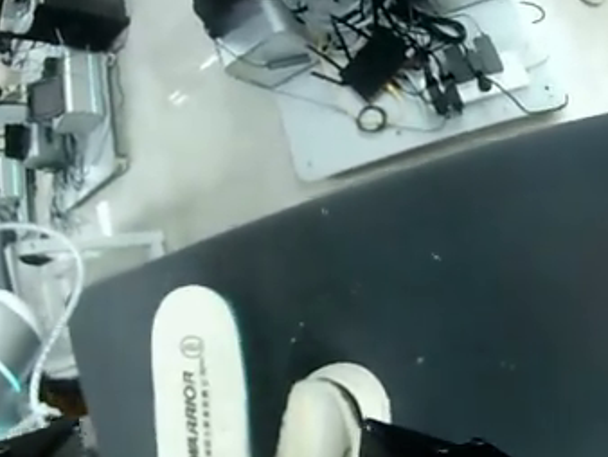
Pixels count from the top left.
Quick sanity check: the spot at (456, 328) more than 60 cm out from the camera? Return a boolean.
False
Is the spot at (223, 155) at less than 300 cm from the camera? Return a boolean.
True
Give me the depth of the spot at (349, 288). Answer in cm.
30.2 cm
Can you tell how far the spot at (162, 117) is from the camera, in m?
1.559 m
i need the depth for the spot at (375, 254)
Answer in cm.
29.0 cm
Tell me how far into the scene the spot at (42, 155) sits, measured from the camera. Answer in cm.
177.9 cm
